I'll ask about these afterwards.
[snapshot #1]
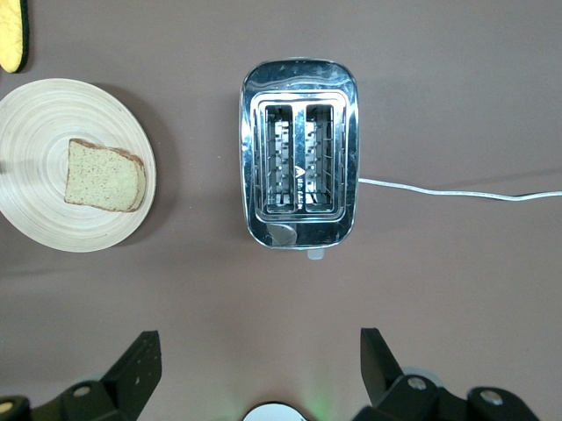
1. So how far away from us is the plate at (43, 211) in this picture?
Approximately 63 cm.
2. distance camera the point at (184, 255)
Approximately 66 cm.
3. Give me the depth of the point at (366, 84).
Approximately 60 cm.
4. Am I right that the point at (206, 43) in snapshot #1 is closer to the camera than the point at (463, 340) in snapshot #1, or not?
Yes.
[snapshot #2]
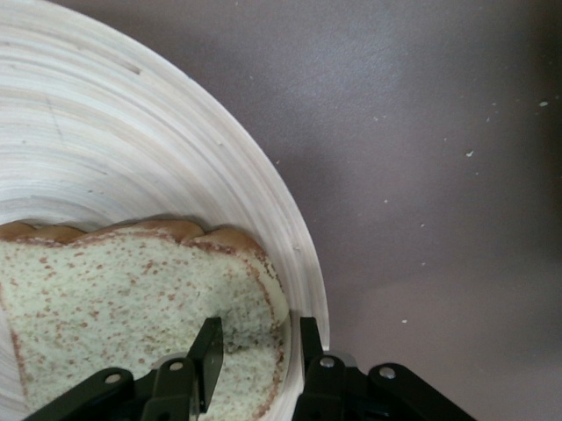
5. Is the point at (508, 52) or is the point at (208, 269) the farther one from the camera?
The point at (508, 52).
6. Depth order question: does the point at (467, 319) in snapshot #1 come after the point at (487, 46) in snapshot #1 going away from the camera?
Yes.
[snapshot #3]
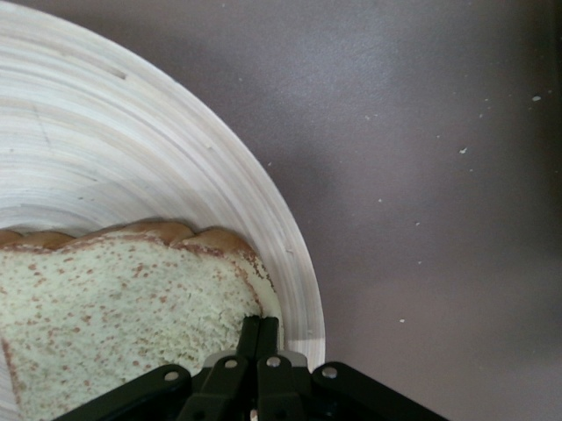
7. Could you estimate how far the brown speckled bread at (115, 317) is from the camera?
Approximately 16 cm.
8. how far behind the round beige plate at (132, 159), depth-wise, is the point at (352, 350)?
Approximately 6 cm.
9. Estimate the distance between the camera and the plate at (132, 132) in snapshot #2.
Approximately 15 cm.
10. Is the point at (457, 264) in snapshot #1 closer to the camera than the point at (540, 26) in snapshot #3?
No.
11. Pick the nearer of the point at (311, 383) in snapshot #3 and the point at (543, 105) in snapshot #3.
The point at (311, 383) in snapshot #3.
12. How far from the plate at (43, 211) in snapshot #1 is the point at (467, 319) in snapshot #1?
Approximately 85 cm.
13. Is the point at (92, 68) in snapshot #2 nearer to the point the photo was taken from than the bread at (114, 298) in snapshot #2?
Yes.
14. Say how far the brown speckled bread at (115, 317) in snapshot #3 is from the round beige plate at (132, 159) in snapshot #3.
Approximately 8 cm.
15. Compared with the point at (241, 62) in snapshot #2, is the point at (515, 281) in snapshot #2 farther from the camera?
Yes.
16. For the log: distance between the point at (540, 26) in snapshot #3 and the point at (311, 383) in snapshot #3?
Approximately 21 cm.
